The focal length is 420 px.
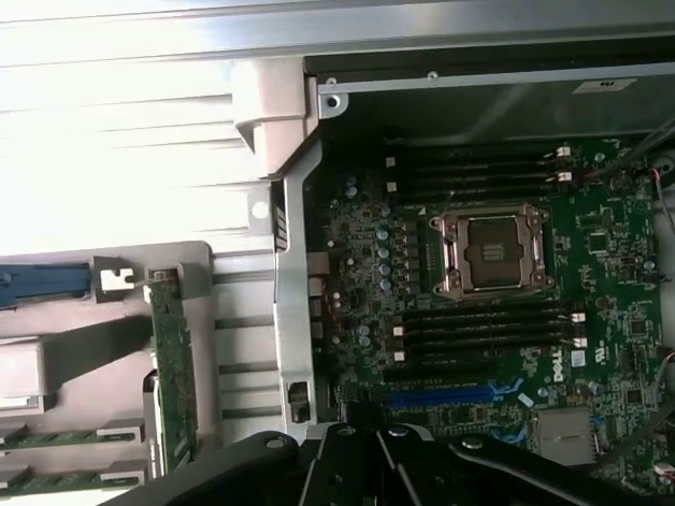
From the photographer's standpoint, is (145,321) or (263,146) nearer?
(263,146)

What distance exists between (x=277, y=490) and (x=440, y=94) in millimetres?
225

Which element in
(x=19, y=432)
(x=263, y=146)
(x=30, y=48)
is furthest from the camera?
(x=30, y=48)

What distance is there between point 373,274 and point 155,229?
0.195 meters

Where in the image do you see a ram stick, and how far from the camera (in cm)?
(69,436), 34.9 cm

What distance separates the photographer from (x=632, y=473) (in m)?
0.356

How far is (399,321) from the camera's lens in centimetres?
33.4

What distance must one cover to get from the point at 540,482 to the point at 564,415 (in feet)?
1.050

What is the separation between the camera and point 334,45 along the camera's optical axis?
375 mm

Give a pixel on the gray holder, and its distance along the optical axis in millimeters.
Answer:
(100,334), 295 millimeters

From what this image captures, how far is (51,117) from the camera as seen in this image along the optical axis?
1.228 ft

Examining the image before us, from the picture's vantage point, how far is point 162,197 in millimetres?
373

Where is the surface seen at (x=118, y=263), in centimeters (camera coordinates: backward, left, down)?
(-36.0, 18.7, 0.9)

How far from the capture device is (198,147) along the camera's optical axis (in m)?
0.375

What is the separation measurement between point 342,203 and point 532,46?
0.179 metres

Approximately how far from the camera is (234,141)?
37.6cm

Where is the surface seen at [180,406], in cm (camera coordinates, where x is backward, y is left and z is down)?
(-31.5, 11.9, 11.6)

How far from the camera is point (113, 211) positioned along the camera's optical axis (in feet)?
1.219

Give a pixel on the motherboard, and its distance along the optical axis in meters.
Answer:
(475, 318), 0.353 meters
